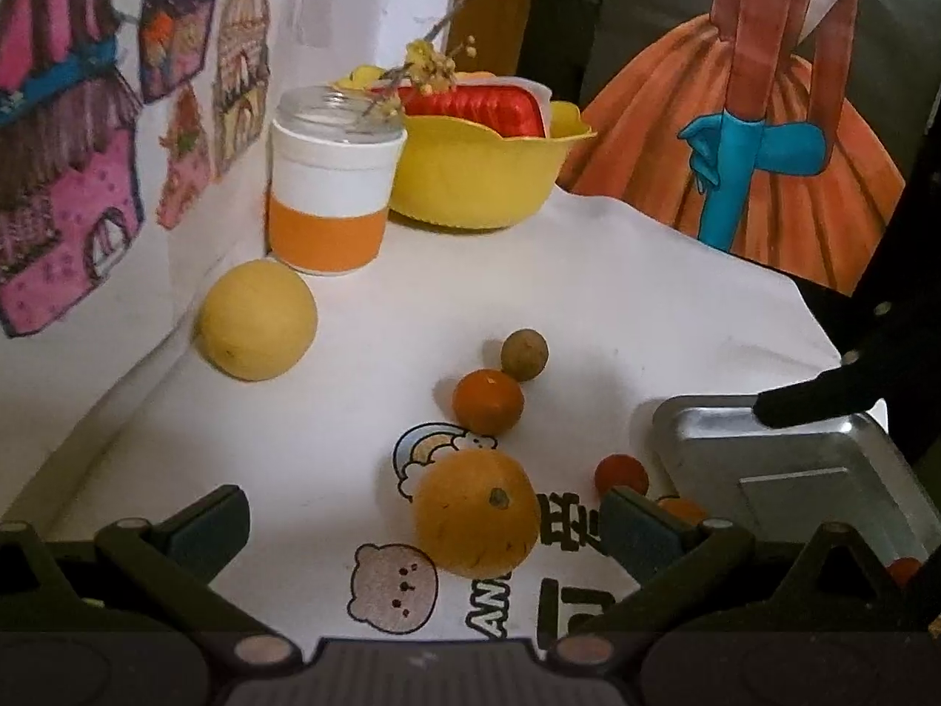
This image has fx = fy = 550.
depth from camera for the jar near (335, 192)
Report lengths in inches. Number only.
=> 12.4
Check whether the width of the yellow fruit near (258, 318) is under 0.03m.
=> no
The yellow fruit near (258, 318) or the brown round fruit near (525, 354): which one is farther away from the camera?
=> brown round fruit
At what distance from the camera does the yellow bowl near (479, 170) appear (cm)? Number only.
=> 37.4
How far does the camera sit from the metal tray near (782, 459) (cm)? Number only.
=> 27.7
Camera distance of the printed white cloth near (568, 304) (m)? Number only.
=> 0.380
